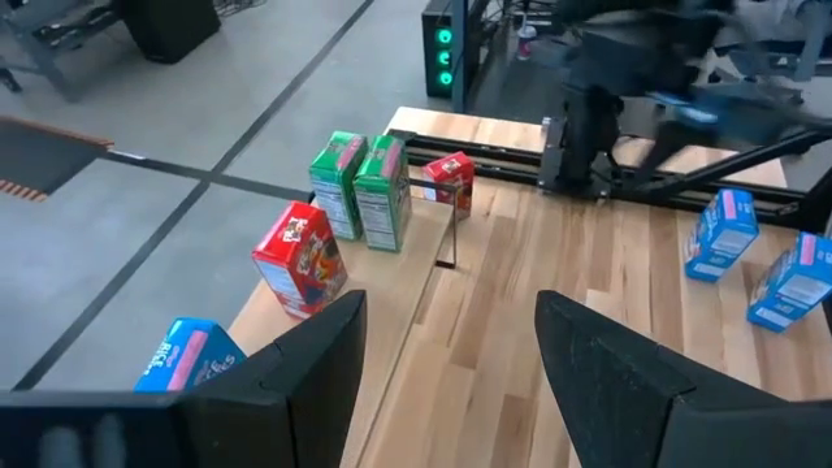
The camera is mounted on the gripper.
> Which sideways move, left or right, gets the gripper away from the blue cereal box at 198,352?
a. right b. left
a
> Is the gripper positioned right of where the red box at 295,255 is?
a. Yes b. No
a
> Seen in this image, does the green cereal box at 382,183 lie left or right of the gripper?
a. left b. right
a
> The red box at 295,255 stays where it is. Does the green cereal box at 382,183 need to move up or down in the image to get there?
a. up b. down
b
